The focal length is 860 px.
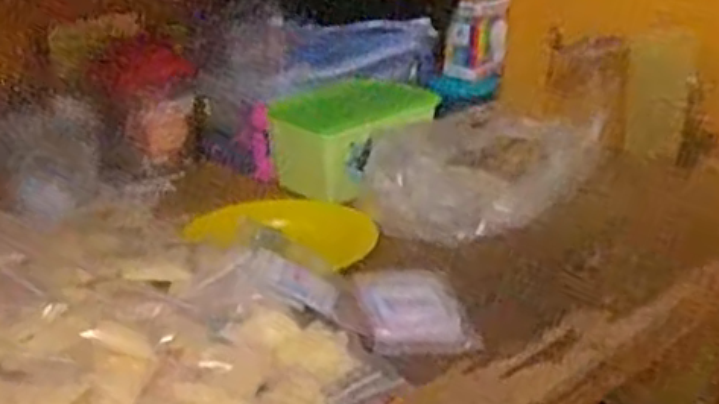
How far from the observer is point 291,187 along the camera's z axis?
1137mm

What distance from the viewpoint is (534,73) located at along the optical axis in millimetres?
1321

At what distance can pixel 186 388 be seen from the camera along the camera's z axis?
65.3 cm

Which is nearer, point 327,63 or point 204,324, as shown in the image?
point 204,324

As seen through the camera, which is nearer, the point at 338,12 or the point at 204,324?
the point at 204,324

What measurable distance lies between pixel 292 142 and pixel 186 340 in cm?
46.4

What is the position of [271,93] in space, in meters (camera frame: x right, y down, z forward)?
(-0.126, -0.153, 1.226)

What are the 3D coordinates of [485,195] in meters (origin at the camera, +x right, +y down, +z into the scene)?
(0.129, -0.006, 0.937)

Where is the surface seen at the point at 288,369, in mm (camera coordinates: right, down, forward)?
(-59, 139, 708)

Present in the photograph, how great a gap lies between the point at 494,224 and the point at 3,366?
544 mm

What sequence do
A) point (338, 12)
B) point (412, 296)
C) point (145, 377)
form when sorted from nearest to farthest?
point (145, 377), point (412, 296), point (338, 12)

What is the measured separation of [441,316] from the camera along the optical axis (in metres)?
0.782

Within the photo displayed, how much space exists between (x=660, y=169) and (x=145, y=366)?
0.743 meters

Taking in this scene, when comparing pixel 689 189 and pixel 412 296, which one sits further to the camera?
pixel 689 189

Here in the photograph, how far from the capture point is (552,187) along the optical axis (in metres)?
1.033

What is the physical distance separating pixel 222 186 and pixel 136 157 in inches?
5.31

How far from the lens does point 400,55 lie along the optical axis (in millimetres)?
1239

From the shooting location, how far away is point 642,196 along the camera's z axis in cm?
114.8

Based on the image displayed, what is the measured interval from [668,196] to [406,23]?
0.406 m

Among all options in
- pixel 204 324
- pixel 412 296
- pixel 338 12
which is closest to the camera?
pixel 204 324

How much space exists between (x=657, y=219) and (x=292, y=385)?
637 mm

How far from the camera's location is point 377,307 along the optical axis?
803 mm

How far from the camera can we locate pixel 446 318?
0.779 meters
